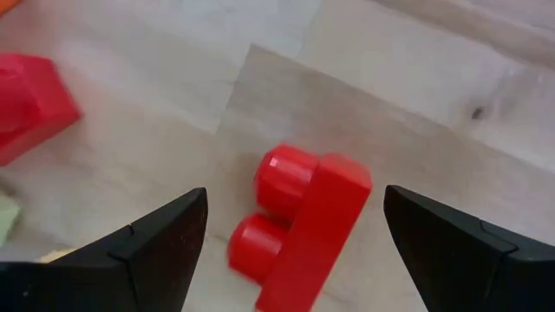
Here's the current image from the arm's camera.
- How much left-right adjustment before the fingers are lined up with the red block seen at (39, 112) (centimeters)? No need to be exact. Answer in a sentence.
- The lateral move that lines the hand up with the red block seen at (39, 112) is 11 centimeters to the left.
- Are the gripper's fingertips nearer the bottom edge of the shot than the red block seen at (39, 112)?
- Yes.
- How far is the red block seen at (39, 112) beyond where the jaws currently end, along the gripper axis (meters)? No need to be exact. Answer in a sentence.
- The fingertips would come level with the red block seen at (39, 112) after a forward move of 0.02 meters.
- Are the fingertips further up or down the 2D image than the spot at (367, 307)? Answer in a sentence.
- The fingertips are further up in the 2D image.
